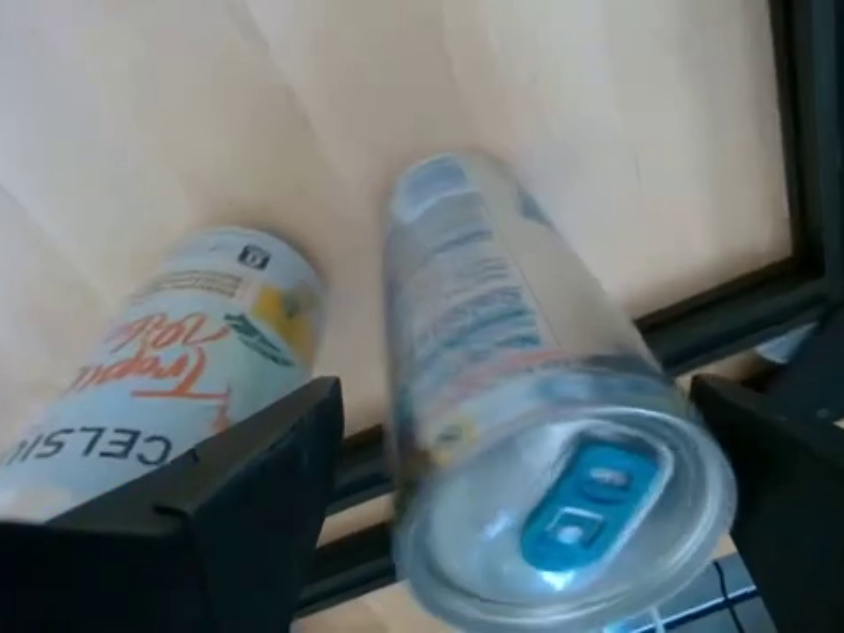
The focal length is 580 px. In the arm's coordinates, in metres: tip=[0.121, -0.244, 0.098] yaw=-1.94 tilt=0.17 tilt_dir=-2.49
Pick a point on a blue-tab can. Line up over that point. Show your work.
Blue-tab can: at (538, 466)
Spot straight below the gripper: (512, 416)
Gap right in the picture ≈ -0.001 m
Gap up in the picture ≈ 0.004 m
Picture right, in the arm's axes = (cos(yaw), sin(yaw)) = (cos(-1.94), sin(-1.94)) = (-0.361, -0.933)
Picture up, in the arm's axes = (-sin(yaw), cos(yaw)) = (0.933, -0.361)
Move = gap right × picture right + gap up × picture up = -0.001 × (-0.361, -0.933) + 0.004 × (0.933, -0.361) = (0.004, -0.001) m
Target = tip + move = (0.121, -0.244) + (0.004, -0.001) = (0.125, -0.245) m
Distance to move = √(0.004² + (-0.001)²) = 0.004 m
Lined up before moving (within 0.02 m)? 0.004 < 0.02, so yes
